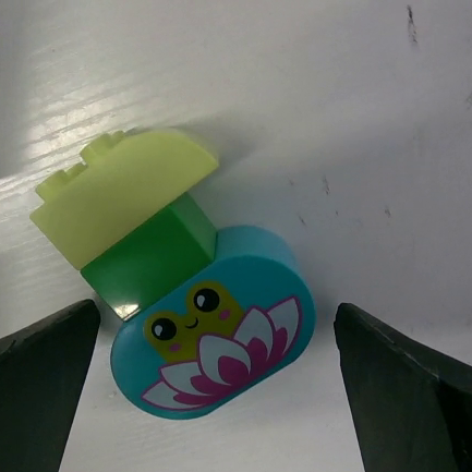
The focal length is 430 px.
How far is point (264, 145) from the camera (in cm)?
13.4
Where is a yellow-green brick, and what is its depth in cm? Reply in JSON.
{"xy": [124, 191], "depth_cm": 11.1}
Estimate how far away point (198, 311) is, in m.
0.117
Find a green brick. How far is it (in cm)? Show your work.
Location: (144, 256)
Endpoints: (134, 231), (175, 287)
Size in the image = sqrt((175 - 134)^2 + (287 - 231)^2) = 69 px
Physical size: about 1.9 cm
Distance from the camera = focal length * physical size / size in the image = 430 * 1.9 / 69 = 11.8 cm
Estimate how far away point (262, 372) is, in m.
0.122
